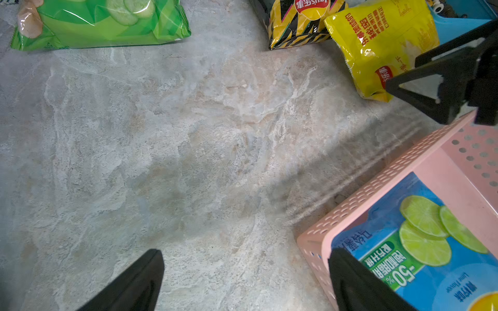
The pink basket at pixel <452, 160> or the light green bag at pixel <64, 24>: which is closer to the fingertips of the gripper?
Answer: the light green bag
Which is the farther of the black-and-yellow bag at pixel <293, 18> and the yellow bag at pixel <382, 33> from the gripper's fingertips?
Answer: the yellow bag
